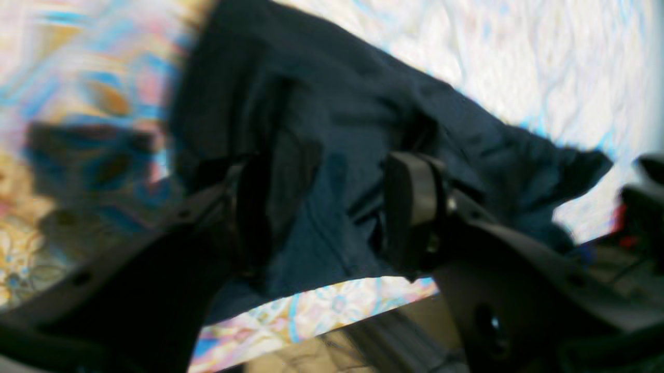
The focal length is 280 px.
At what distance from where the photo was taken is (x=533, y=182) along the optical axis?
31.2cm

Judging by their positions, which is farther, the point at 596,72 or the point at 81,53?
the point at 596,72

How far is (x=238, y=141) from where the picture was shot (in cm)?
13.8

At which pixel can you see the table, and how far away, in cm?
(321, 311), 22.0 cm

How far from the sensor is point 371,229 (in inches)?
7.41

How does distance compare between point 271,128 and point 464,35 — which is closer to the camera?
point 271,128

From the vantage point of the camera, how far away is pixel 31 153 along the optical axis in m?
0.119

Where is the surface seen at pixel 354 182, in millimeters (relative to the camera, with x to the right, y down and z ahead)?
(10, -4, 177)

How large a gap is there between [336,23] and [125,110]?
12.7cm

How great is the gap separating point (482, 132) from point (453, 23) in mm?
92

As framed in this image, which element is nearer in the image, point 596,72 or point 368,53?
point 368,53

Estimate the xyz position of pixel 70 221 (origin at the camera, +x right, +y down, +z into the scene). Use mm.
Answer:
(-126, 15, 131)

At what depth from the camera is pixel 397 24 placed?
0.651 feet

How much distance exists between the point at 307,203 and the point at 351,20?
12.1 cm

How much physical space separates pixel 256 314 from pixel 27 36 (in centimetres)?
18.2

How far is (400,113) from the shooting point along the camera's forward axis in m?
0.188

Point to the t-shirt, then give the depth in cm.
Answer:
[332, 207], 17.4 cm

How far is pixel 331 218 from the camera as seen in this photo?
0.174 meters

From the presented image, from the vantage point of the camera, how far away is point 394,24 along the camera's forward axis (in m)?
0.197
